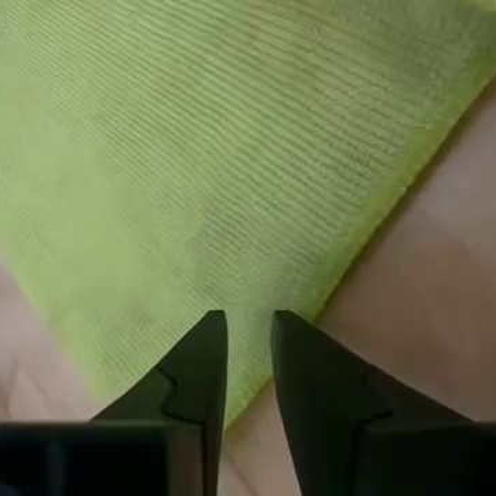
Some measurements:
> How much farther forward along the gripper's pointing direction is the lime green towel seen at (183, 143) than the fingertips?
4.5 cm.
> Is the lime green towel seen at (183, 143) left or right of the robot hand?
Left.
